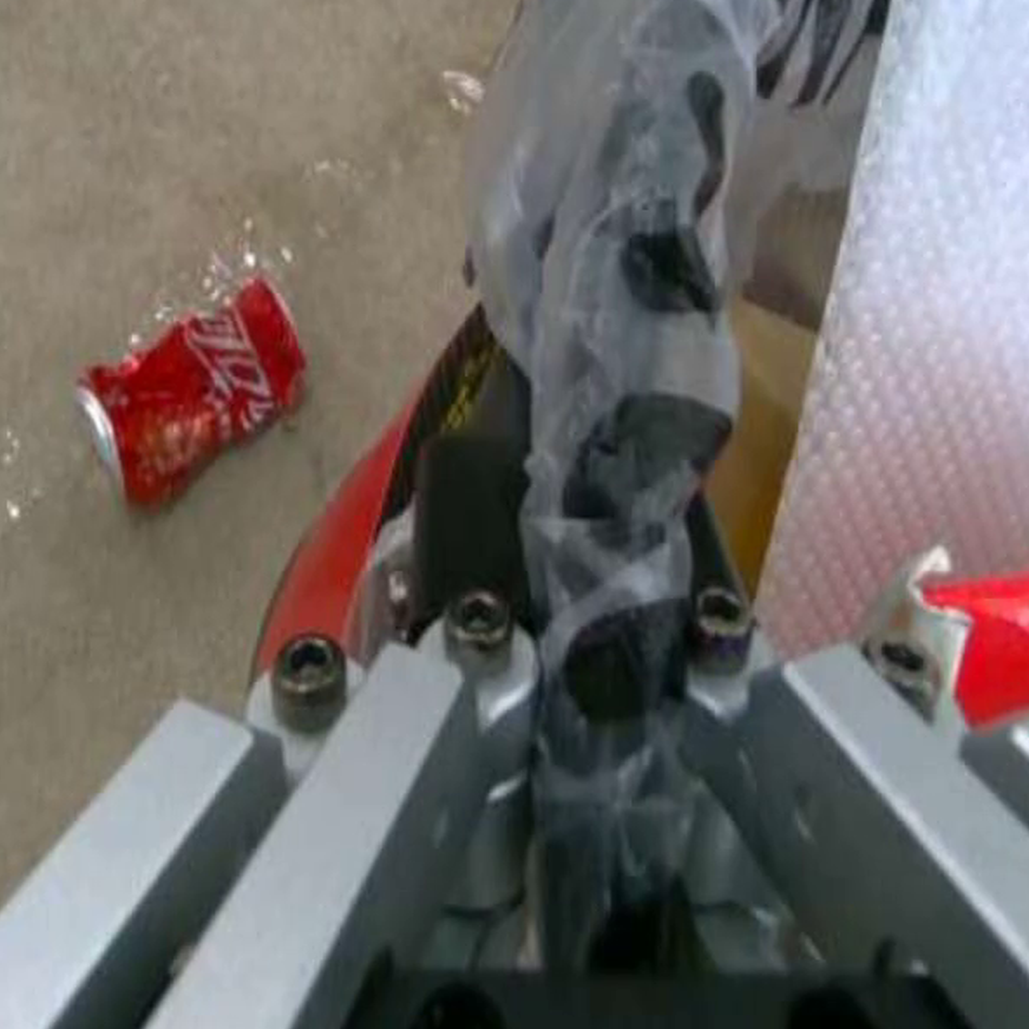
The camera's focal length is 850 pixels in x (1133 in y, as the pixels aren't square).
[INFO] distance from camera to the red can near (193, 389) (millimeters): 484
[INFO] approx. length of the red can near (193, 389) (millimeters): 119
